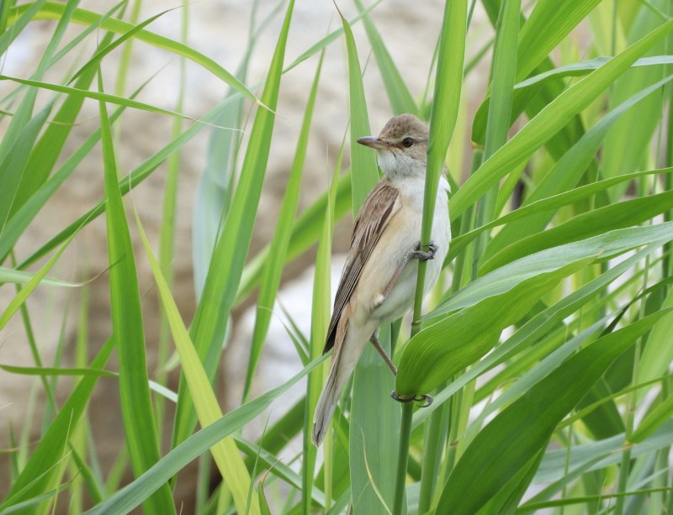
Input: Tell me the distance between the camera and the bright green leaf blade at (129, 331). Round it. Tell me briefly.
Output: Estimated at 26 in.
